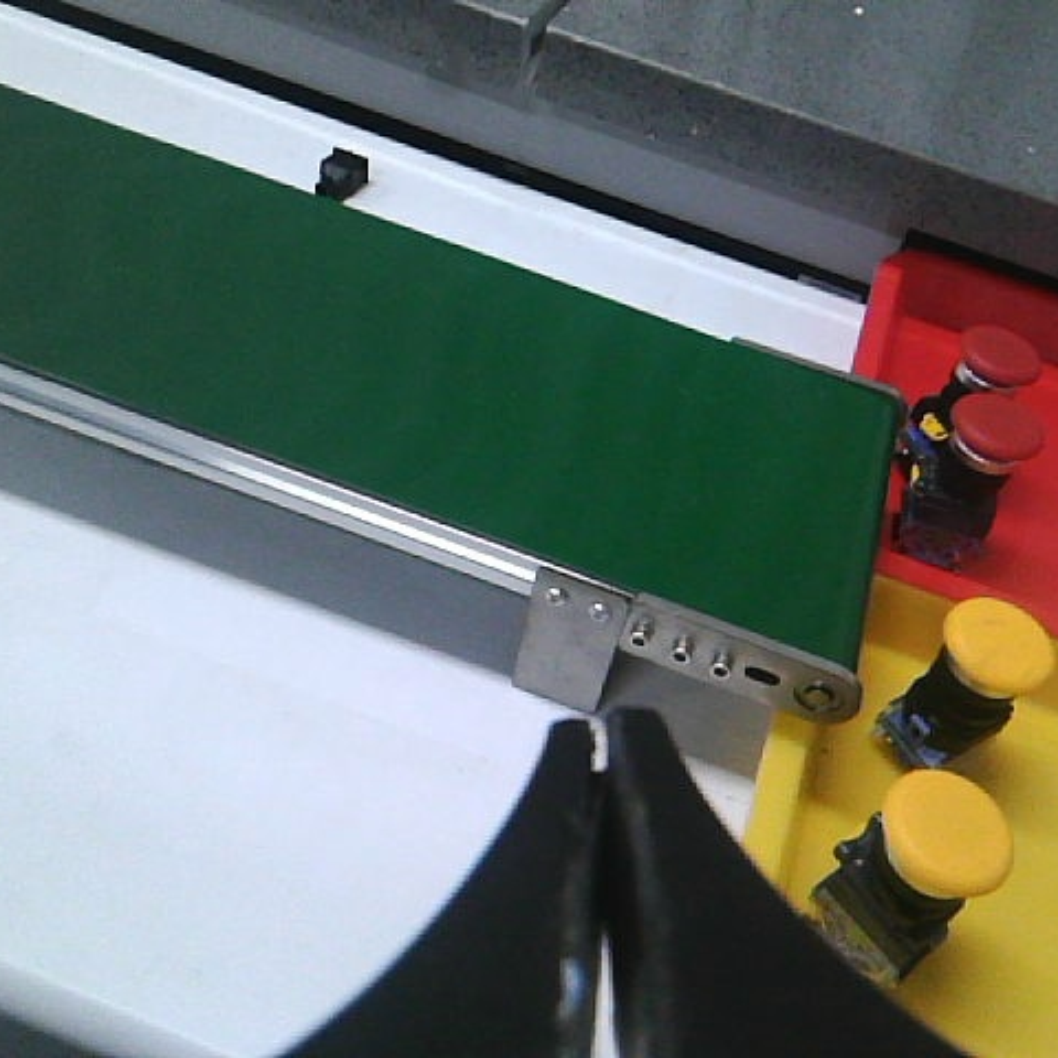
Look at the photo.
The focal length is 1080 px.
> After mirroring the image left-to-right, is the yellow button at (948,843) on the right or left side?
Options: right | left
left
> Suppose the image is cut down the middle and the two halves trade places. Would the red button at (997,353) then sit in the right-hand half?
Options: yes | no
no
> If the photo were read like a map with north at the top, which of the red button at (997,353) or the yellow button at (948,843) would be further north?
Options: the yellow button | the red button
the red button
> If y grows downward from the top of the photo, does the red button at (997,353) have a smaller y than the yellow button at (948,843)?
Options: yes | no
yes
